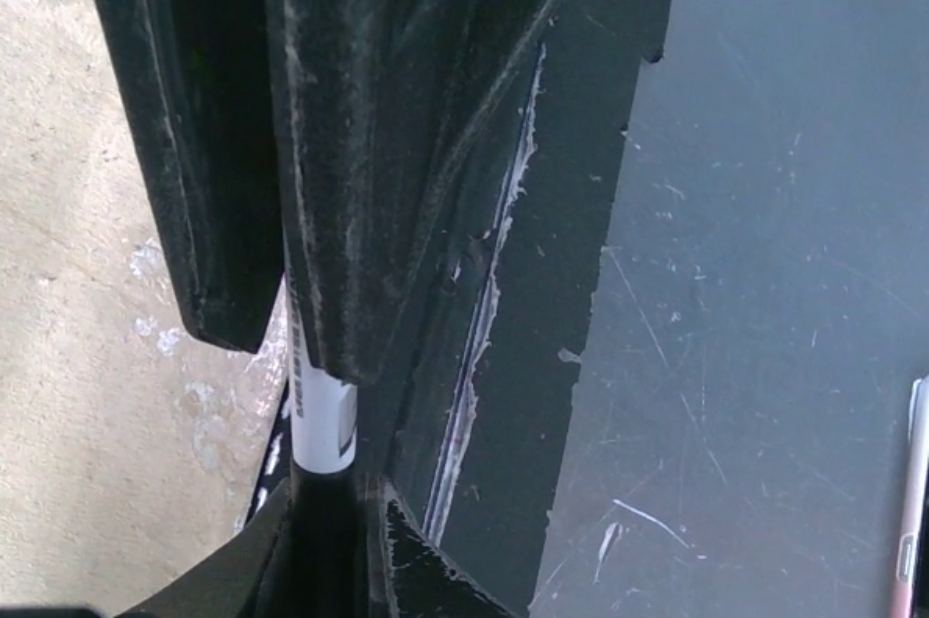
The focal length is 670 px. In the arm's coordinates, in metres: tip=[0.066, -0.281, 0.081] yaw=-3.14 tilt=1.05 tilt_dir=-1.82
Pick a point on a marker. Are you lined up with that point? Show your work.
Marker: pixel (323, 417)
Going straight down, the gripper lands at: (261, 483)
Offset right in the image ≈ -0.021 m (measured in the arm's xy plane; from this camera angle, the point appears right of the landing spot)
Offset up in the image ≈ 0.011 m
Image right, in the arm's axes = (cos(yaw), sin(yaw)) = (cos(-3.14), sin(-3.14)) = (-1.000, -0.002)
Image up, in the arm's axes = (-sin(yaw), cos(yaw)) = (0.002, -1.000)
Move = offset right × image right + offset up × image up = -0.021 × (-1.000, -0.002) + 0.011 × (0.002, -1.000) = (0.021, -0.011) m
Target = tip + move = (0.066, -0.281) + (0.021, -0.011) = (0.087, -0.292) m
Distance to move = √(0.021² + (-0.011)²) = 0.024 m
Lined up (within 0.02 m)? 0.024 ≥ 0.02, so no
